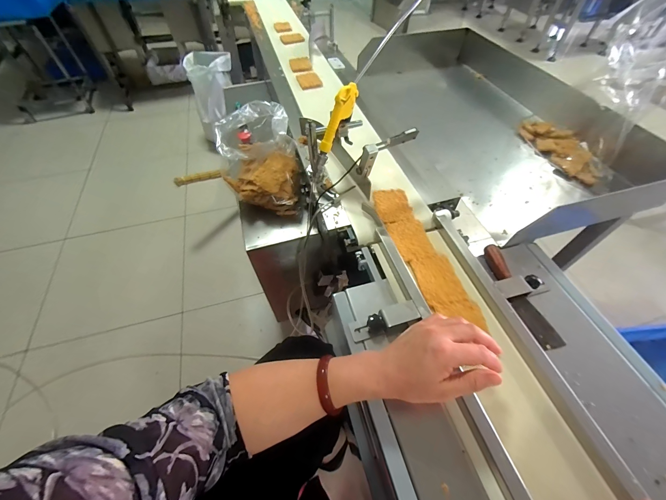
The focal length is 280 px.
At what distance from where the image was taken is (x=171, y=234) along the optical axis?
1487 mm

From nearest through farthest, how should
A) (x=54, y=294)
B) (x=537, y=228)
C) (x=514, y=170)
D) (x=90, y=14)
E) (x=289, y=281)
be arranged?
(x=537, y=228) → (x=514, y=170) → (x=289, y=281) → (x=54, y=294) → (x=90, y=14)

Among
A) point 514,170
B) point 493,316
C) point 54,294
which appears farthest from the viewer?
point 54,294

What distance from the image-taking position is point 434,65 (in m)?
1.025

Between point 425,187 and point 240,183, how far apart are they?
1.419 ft

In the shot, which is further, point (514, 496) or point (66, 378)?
point (66, 378)

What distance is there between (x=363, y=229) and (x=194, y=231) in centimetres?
120.5

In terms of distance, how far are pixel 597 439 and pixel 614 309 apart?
1372 mm

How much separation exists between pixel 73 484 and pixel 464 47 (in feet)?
4.339

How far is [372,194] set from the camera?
0.588 meters

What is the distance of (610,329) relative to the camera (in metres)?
0.434

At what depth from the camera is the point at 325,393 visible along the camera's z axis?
340 mm

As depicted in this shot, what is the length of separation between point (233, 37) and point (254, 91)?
94.9cm

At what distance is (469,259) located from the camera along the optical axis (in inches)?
19.05

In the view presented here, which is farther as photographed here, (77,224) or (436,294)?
(77,224)

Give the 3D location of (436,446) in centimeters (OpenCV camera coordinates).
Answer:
(12.6, 23.8, 34.4)

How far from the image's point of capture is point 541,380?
0.382 metres

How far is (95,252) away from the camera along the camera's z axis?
1349mm

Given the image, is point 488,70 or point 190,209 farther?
point 190,209

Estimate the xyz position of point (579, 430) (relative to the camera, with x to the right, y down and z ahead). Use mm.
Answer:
(299, 219, 343)

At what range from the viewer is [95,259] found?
4.363 ft

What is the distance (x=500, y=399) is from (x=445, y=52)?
1.098 m

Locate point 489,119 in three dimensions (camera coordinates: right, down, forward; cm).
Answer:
(44.9, -37.4, 81.3)
